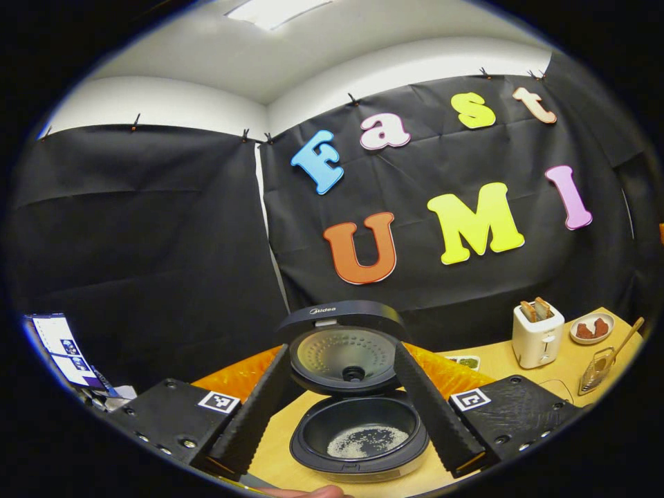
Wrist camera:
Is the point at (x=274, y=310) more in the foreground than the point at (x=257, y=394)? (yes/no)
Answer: No
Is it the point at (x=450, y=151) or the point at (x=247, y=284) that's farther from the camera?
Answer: The point at (x=247, y=284) lies farther out.
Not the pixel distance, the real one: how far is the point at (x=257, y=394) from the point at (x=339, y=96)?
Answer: Around 166.2 cm.
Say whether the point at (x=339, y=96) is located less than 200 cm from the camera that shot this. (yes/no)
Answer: Yes
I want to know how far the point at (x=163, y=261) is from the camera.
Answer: Depth: 69.6 cm.
